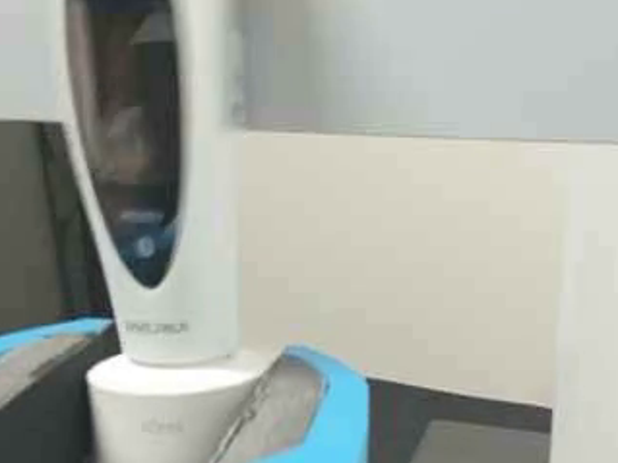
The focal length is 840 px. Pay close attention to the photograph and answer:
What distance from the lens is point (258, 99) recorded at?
0.194 m

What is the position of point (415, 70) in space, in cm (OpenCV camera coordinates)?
(2.2, -3.4, 17.8)

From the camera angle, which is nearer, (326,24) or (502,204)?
(326,24)

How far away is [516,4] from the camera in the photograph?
6.57 inches

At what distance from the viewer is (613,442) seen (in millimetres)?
392

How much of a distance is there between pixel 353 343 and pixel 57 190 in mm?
409

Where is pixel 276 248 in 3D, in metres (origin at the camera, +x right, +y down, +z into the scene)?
(-0.041, 0.023, 1.083)

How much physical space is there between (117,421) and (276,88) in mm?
93

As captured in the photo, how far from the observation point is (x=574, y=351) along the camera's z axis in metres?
0.452

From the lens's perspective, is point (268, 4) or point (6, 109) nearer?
point (268, 4)

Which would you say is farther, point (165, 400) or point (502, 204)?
point (502, 204)

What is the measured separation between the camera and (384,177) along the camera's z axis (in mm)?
985

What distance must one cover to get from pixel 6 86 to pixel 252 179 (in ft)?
2.814

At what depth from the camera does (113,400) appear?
121 millimetres

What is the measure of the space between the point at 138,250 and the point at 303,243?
93.8cm

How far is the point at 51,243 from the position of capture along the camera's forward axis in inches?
43.62

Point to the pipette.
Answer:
(212, 185)

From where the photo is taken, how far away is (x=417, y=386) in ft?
3.344
